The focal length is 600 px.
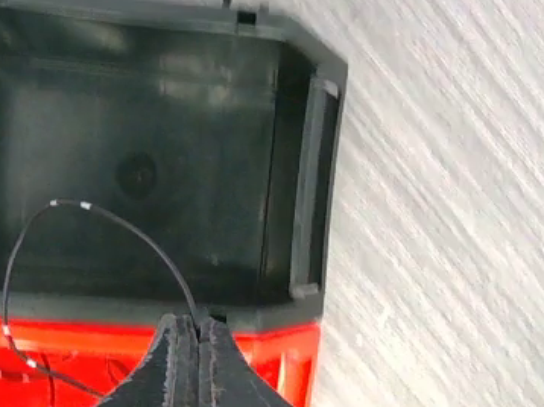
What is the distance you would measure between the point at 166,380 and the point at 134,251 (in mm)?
197

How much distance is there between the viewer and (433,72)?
1.063ft

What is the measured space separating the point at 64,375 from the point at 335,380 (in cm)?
13.8

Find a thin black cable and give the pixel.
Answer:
[114,217]

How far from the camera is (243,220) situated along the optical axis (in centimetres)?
29.9

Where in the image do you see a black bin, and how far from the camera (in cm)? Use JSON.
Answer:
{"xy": [104, 152], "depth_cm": 28.5}

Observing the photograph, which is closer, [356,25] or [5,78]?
[5,78]

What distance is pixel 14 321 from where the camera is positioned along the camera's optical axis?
203 millimetres

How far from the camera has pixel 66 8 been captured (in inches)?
8.29

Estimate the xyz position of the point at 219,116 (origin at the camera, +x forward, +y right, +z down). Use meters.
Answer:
(0.297, -0.026, -0.042)

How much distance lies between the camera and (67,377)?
0.905ft

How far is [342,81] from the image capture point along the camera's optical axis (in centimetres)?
27.0

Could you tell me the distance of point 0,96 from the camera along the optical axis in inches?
10.76

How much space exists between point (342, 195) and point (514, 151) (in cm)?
9.7

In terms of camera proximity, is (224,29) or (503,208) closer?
(224,29)

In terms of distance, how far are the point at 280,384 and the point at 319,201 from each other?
0.082 m

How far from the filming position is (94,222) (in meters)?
0.283

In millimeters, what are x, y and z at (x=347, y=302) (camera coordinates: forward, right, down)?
(312, 39, 52)

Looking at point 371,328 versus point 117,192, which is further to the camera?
point 371,328
